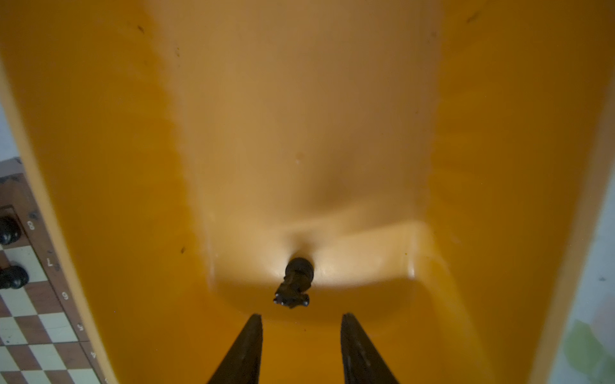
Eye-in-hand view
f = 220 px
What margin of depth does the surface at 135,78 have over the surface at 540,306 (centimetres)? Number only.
4
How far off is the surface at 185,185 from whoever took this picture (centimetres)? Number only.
13
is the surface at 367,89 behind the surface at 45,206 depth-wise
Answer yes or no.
Yes.
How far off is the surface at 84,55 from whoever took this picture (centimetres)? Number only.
8
